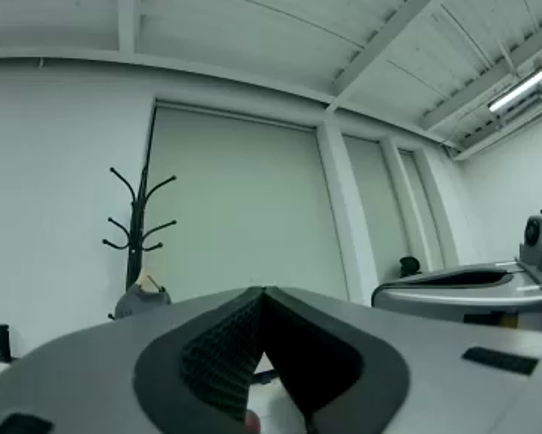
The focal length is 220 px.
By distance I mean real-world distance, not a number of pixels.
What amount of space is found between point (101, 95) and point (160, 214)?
1.06 meters

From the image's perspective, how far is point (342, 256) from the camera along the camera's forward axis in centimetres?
205.8

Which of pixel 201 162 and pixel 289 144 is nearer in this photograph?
pixel 201 162

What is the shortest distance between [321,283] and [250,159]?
1232 mm

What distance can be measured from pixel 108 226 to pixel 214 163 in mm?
934

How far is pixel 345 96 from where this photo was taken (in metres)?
2.09

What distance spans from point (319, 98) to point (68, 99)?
89.44 inches

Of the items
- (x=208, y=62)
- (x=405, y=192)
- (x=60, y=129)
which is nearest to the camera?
(x=60, y=129)

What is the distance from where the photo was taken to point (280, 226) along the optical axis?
188.1cm

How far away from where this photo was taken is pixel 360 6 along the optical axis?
50.60 inches

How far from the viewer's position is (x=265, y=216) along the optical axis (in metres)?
1.85

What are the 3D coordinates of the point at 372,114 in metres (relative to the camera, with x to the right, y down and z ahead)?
(1.237, -1.199, 2.412)

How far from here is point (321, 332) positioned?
0.254 feet

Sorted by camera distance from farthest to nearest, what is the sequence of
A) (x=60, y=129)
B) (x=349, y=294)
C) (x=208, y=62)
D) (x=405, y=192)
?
(x=405, y=192)
(x=349, y=294)
(x=208, y=62)
(x=60, y=129)

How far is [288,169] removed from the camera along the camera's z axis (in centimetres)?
207.1

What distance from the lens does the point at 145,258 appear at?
1399 mm

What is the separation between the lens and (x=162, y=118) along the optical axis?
5.481ft

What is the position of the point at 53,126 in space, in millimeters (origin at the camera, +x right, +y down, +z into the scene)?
(-1552, -579, 1118)

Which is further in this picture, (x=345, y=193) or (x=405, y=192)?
(x=405, y=192)

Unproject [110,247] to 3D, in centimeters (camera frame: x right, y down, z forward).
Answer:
(-95.7, 21.5, 119.0)

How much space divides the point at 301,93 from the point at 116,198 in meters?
1.86

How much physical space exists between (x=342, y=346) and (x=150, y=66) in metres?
2.24

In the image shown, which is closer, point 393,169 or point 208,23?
point 208,23
